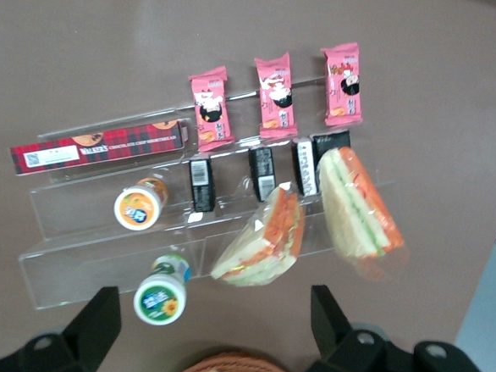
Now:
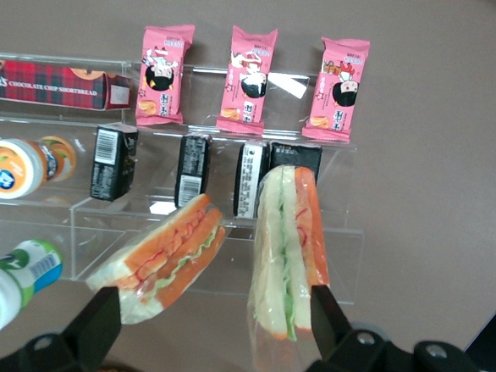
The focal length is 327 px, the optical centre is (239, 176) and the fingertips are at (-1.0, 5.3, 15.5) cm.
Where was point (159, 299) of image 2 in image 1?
[292, 254]
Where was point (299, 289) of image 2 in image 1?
[374, 224]
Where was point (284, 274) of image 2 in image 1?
[361, 218]
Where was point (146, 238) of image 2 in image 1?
[265, 221]
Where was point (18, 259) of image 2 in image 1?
[167, 268]
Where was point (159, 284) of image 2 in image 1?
[287, 246]
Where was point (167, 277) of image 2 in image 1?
[287, 242]
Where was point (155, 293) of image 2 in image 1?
[288, 251]
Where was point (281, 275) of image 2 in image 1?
[359, 220]
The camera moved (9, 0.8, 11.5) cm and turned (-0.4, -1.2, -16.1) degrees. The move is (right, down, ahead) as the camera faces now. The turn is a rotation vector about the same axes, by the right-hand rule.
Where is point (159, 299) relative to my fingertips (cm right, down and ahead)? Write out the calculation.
In image 1: (292, 254)
Lens distortion: small
Corrected for the turn = (292, 254) rotated by (0.4, 1.2, 16.1) degrees = (275, 264)
Disparity in x = 275 − 159 = 116 px
Pixels from centre = 275 − 239 = 36 px
Depth = (focal length × move right − pixels from centre × move ahead) ÷ disparity = (327 × 9 − 36 × 11.5) ÷ 116 = (2943 − 414) ÷ 116 = 2529 ÷ 116 = 21.8 cm
Right of the camera = (x − centre x) × depth ÷ focal length = (159 − 239) × 21.8 ÷ 327 = -5.3 cm
Down from the camera = (y − centre y) × depth ÷ focal length = (299 − 176) × 21.8 ÷ 327 = 8.2 cm
From the fingertips = (right, down, depth) − fingertips = (-5.3, 8.2, 21.8) − (-1.0, 5.3, 15.5) = (-4.3, 2.9, 6.3) cm
Between the fingers? no
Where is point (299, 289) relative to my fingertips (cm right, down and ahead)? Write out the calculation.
In image 1: (374, 224)
Lens distortion: small
Corrected for the turn = (374, 224) rotated by (0.4, 1.2, 16.1) degrees = (363, 259)
Disparity in x = 363 − 299 = 64 px
Pixels from centre = 363 − 239 = 124 px
Depth = (focal length × move right − pixels from centre × move ahead) ÷ disparity = (327 × 9 − 124 × 11.5) ÷ 64 = (2943 − 1426) ÷ 64 = 1517 ÷ 64 = 23.7 cm
Right of the camera = (x − centre x) × depth ÷ focal length = (299 − 239) × 23.7 ÷ 327 = 4.3 cm
Down from the camera = (y − centre y) × depth ÷ focal length = (289 − 176) × 23.7 ÷ 327 = 8.2 cm
From the fingertips = (right, down, depth) − fingertips = (4.3, 8.2, 23.7) − (-1.0, 5.3, 15.5) = (5.3, 2.9, 8.2) cm
Between the fingers? no
